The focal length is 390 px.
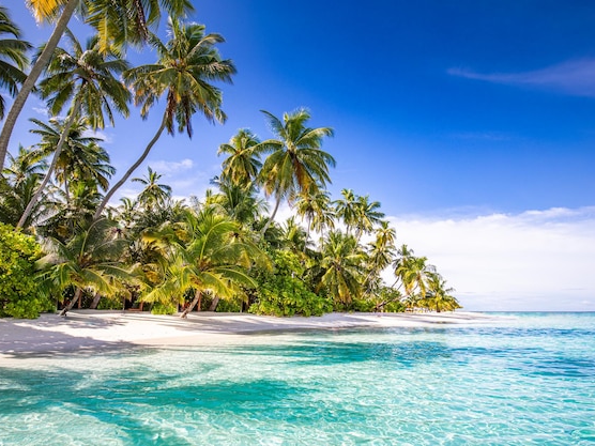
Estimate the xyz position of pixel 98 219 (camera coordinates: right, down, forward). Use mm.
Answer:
(-9256, -149, 18219)

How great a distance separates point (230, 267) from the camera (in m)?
19.7

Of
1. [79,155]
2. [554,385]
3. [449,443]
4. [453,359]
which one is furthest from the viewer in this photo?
[79,155]

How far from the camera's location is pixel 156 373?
28.3 feet

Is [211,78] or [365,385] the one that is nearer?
[365,385]

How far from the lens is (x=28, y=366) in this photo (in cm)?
904

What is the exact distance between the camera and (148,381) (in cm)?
782

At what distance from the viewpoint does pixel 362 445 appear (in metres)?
4.77

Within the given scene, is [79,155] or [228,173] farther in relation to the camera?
[228,173]

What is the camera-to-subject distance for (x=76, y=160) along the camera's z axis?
23.7 metres

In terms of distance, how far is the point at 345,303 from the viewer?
40249mm

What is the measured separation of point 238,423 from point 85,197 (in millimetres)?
22213

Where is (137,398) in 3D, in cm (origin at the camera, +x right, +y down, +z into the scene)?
(-267, 293, 653)

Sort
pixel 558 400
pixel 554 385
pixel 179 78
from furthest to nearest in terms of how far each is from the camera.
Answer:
pixel 179 78
pixel 554 385
pixel 558 400

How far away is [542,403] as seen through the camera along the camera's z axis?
6945mm

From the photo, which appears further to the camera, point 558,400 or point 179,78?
point 179,78

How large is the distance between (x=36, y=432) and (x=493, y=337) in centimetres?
2165

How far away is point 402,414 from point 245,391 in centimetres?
286

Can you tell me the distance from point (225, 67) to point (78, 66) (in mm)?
6895

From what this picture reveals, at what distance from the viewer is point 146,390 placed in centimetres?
704

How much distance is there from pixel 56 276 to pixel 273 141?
15.2m

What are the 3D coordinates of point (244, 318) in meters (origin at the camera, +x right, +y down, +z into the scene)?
(-3.23, 5.82, 23.86)

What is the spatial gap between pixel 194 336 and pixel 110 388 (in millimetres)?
9473
